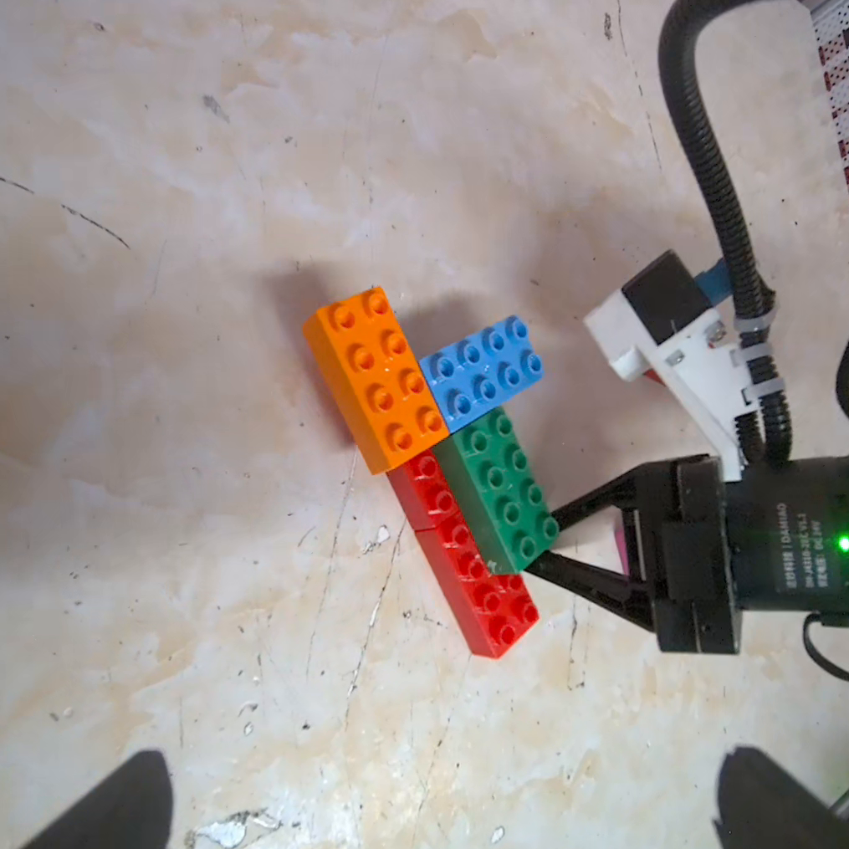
Placing cropped thumbnails of the green brick at (482, 459) and the orange brick at (354, 330) side by side in their original left-to-right order, which would be at the right end, the green brick at (482, 459) or the orange brick at (354, 330)? The green brick.
Would light from a torch held at the orange brick at (354, 330) have to travel right or left across the picture to reach the green brick at (482, 459)? Right.
Reading the photo as a north-up map, which of the green brick at (482, 459) or the orange brick at (354, 330) would you reach first when walking in from its northern edge? The orange brick.
Discarding the one that sits higher in the picture, which of the green brick at (482, 459) or the orange brick at (354, 330) is kept? The green brick.
